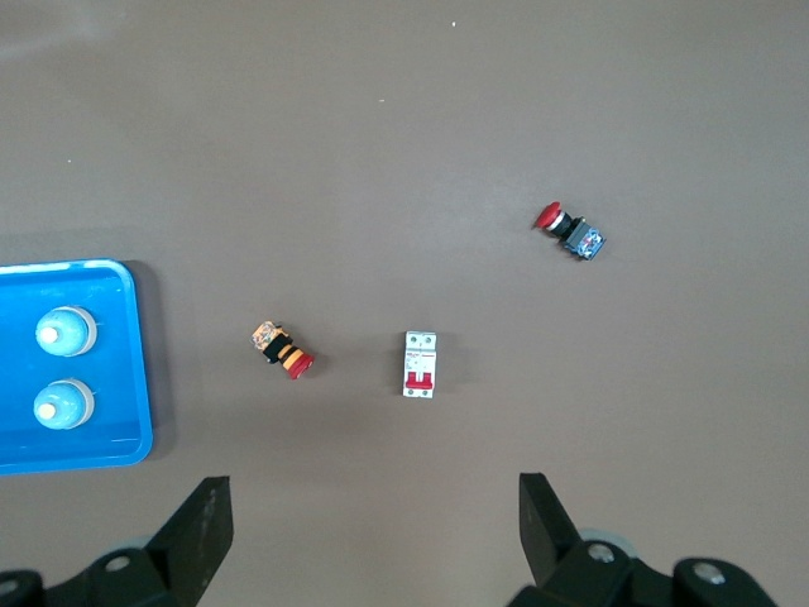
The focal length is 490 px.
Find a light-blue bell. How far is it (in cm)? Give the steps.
Position in the image: (66, 329)
Endpoints: (66, 306), (66, 355)
Size in pixels = 355 - 306 = 49 px
Physical size ~ 6.1 cm
Distance = focal length * physical size / size in pixels = 490 * 6.1 / 49 = 61.0 cm
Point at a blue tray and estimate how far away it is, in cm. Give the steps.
Position in the image: (96, 285)
Endpoints: (62, 261), (77, 468)
Size in pixels = sqrt((77 - 62)**2 + (468 - 261)**2) = 208 px
Physical size ~ 26.2 cm
Distance = focal length * physical size / size in pixels = 490 * 26.2 / 208 = 61.7 cm
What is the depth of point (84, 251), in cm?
62.7
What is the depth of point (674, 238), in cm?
61.3
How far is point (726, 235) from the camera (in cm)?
61.2
